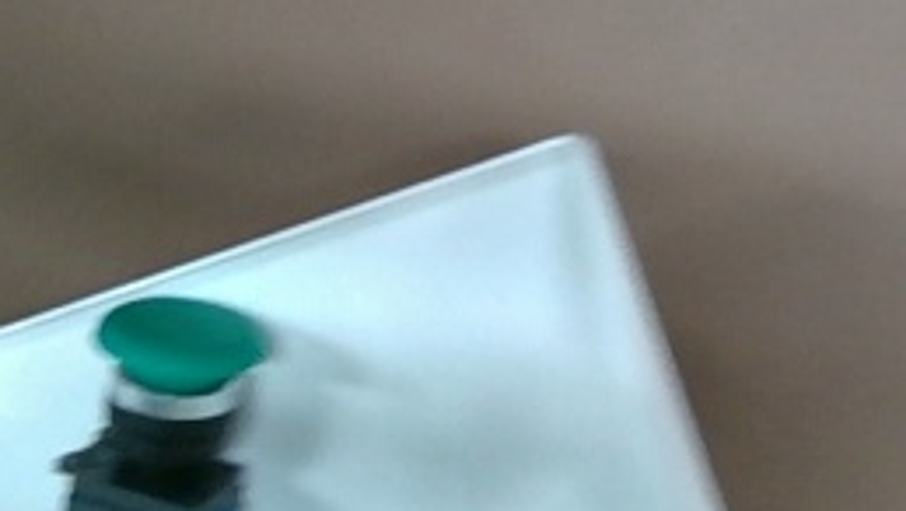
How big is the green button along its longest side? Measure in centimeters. 3.7 cm.
